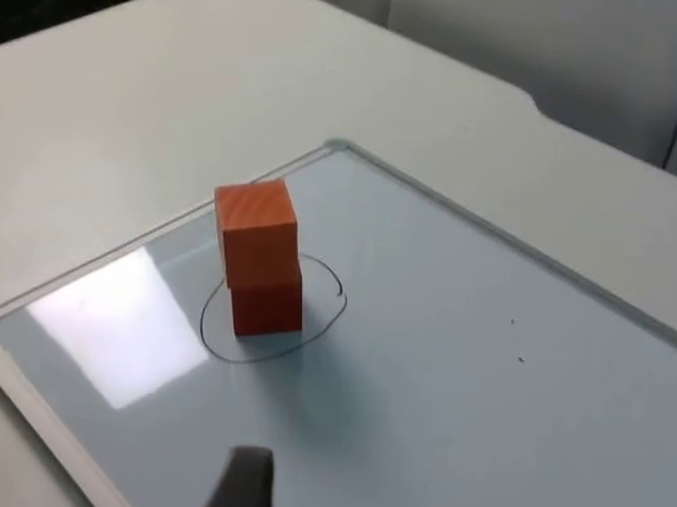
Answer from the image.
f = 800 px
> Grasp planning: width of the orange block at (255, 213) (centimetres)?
5.1
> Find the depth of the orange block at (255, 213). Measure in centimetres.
52.9
